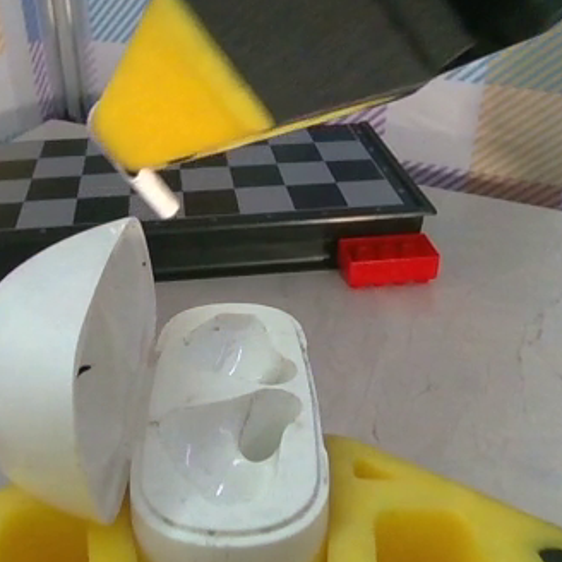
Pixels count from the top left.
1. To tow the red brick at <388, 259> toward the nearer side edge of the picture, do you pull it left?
no
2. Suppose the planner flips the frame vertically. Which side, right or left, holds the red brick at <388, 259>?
right
